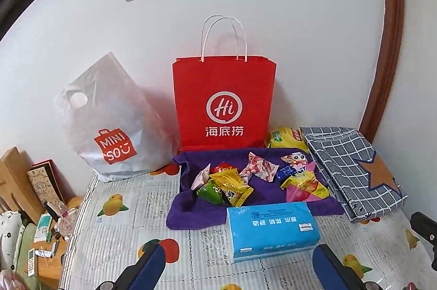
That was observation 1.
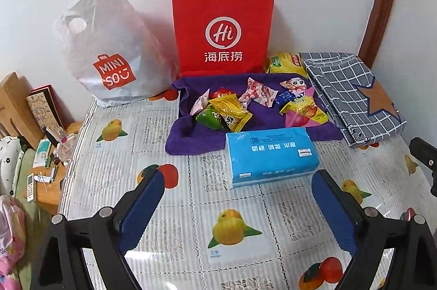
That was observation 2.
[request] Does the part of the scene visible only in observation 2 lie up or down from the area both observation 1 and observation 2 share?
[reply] down
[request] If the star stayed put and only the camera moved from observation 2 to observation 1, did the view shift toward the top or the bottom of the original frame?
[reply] the top
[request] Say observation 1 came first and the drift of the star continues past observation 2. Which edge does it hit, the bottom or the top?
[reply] the top
